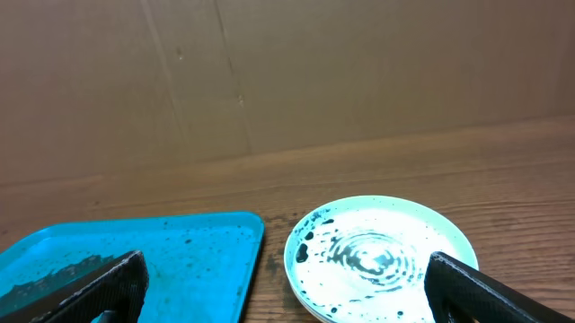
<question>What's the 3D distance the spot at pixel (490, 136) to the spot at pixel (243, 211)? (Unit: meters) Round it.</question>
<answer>Around 0.46 meters</answer>
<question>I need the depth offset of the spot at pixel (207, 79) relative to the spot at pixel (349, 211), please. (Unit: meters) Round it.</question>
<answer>Around 0.22 meters</answer>
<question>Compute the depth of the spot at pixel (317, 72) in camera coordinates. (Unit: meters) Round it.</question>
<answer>Around 0.57 meters</answer>
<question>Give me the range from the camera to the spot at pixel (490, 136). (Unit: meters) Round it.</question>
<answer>Around 0.52 meters</answer>
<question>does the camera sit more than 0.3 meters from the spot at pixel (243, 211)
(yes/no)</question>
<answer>Yes</answer>
